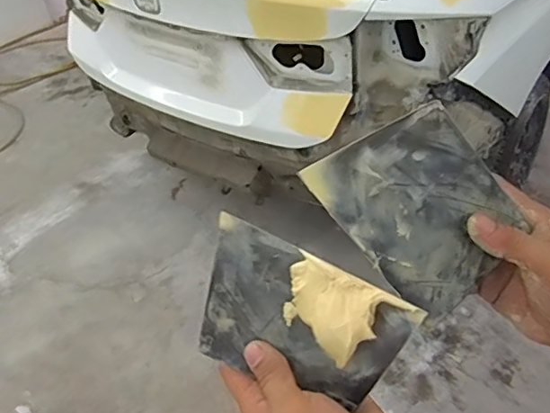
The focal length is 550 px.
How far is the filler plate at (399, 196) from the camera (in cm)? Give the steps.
Opposite edges: (353, 141), (476, 290)
Real size ~ 12.8 cm
Size in pixels = sqrt((476 - 353)**2 + (290 - 141)**2) = 193 px
Distance = focal length * real size / size in pixels = 550 * 12.8 / 193 = 36.5 cm
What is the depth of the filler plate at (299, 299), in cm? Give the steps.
Opposite edges: (219, 215), (427, 315)
Real size ~ 14.8 cm
Size in pixels = sqrt((427 - 219)**2 + (315 - 215)**2) = 231 px
Distance = focal length * real size / size in pixels = 550 * 14.8 / 231 = 35.2 cm
